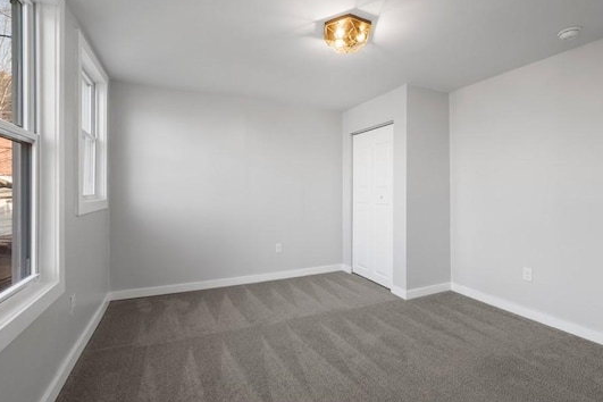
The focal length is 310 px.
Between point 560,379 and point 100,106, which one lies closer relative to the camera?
point 560,379

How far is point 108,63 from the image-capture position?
9.22ft

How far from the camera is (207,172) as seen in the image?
365 centimetres

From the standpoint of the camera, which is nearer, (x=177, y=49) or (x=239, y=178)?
(x=177, y=49)

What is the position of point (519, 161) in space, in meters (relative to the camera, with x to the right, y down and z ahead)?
(2.05, -0.37, 2.78)

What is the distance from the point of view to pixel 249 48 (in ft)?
8.06

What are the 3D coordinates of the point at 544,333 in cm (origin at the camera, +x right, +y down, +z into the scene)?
(198, 107, 245)

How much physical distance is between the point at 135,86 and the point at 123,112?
1.04ft

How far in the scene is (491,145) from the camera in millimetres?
3015

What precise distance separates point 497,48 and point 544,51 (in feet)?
1.34

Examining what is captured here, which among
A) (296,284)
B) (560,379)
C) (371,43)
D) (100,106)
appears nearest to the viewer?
(560,379)

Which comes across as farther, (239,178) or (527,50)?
(239,178)

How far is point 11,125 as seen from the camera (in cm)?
143

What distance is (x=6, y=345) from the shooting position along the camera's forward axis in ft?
4.15

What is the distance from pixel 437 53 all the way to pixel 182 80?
2.49 m

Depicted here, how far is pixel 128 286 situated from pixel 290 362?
2.21 meters

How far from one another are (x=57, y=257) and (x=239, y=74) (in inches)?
84.3

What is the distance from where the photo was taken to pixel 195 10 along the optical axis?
196 centimetres

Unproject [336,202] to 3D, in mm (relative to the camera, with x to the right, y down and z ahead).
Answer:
(515, 18, 4389)

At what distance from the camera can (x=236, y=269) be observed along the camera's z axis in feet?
12.5

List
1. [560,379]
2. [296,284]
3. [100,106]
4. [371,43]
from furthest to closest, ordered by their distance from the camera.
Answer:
[296,284], [100,106], [371,43], [560,379]

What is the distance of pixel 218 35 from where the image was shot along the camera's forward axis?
7.45 feet

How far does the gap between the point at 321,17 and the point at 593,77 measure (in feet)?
7.06
